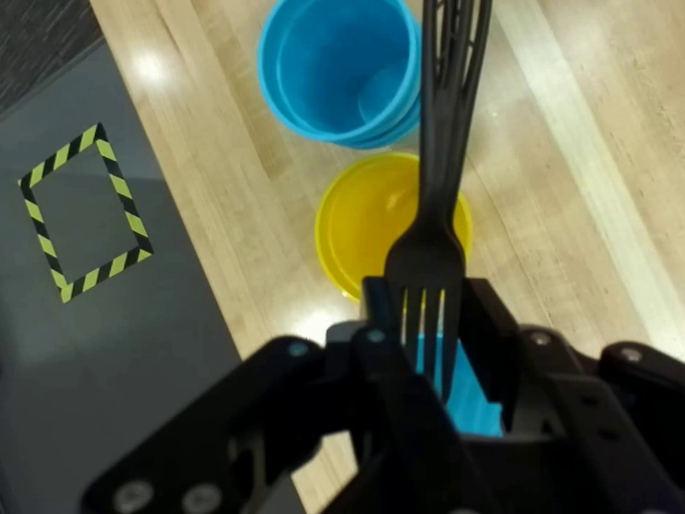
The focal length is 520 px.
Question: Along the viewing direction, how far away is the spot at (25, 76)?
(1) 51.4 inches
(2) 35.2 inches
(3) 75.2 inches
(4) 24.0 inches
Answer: 3

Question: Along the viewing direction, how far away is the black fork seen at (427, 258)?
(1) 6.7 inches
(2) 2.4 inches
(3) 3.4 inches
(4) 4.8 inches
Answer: 1

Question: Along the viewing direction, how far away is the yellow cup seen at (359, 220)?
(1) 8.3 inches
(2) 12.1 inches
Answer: 2

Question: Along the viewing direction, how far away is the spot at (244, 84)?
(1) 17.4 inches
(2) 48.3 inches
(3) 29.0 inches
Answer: 1

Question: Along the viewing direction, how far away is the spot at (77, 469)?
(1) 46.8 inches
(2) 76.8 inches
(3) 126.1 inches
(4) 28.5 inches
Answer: 2

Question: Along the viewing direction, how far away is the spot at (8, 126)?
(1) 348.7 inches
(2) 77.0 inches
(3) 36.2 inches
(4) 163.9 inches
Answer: 2

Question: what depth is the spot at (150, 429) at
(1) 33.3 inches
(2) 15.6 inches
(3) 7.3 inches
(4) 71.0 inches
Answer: 4

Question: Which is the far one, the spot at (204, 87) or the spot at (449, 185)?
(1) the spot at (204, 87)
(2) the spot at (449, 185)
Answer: 1

